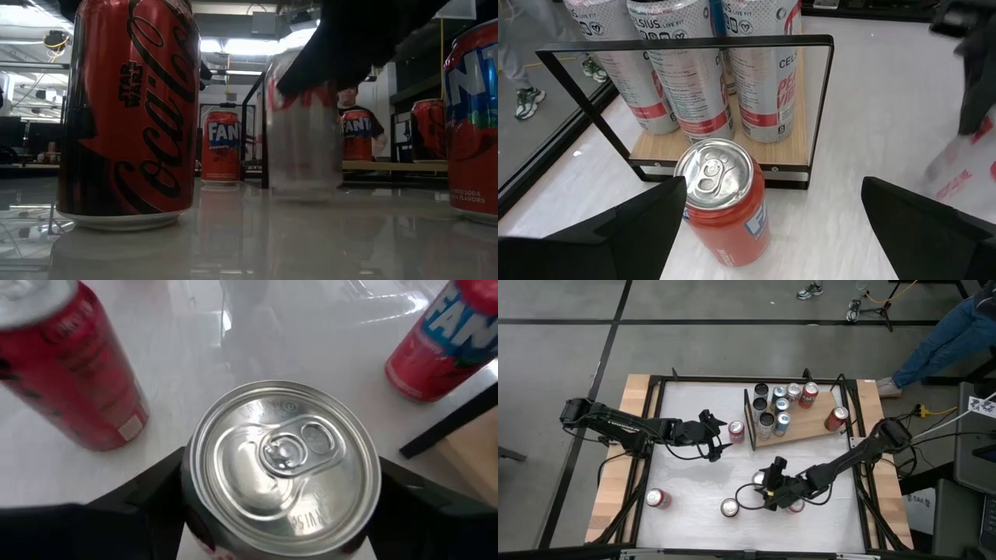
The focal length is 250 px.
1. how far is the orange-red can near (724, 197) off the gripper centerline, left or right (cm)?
2.5 centimetres left.
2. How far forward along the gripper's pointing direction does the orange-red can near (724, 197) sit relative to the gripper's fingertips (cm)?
3.5 centimetres.
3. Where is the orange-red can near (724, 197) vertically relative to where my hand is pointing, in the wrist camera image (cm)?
2.8 centimetres down.
